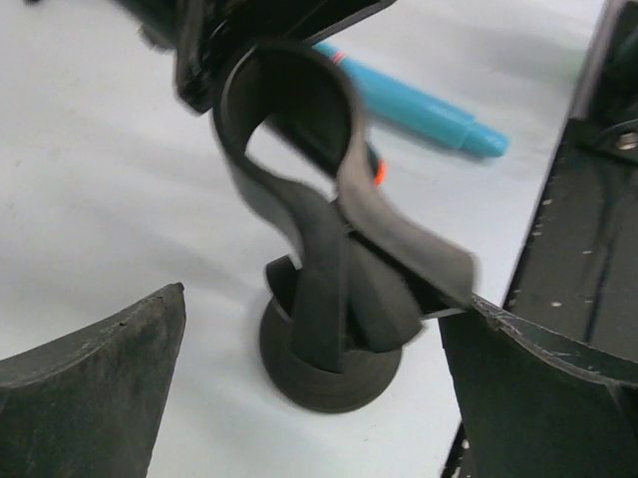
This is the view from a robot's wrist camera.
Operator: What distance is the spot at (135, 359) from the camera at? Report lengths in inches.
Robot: roughly 4.2 inches
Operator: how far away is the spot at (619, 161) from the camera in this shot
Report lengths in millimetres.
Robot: roughly 382 millimetres
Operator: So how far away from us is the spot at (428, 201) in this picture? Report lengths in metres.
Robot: roughly 0.377 metres
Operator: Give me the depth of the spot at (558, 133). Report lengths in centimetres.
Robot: roughly 40.1 centimetres
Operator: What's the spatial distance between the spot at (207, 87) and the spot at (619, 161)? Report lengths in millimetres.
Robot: roughly 390 millimetres
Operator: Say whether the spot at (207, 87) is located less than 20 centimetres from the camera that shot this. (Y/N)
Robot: Y
